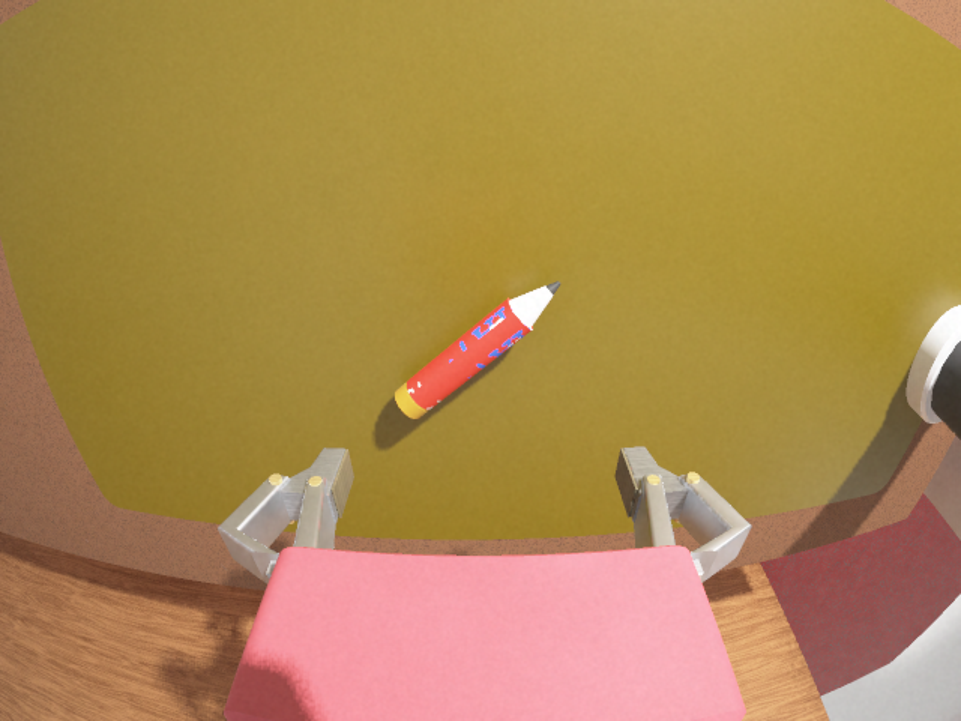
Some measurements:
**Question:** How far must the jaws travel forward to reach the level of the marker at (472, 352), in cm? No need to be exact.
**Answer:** 4 cm

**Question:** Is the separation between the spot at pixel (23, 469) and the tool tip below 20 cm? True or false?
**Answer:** False

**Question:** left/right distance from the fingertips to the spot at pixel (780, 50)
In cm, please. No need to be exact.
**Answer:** 13 cm right

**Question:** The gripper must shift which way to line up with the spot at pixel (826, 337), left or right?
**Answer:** Right

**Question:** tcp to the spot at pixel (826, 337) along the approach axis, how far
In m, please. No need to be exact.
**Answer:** 0.07 m

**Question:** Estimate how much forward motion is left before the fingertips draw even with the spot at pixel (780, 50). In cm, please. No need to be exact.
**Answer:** 6 cm

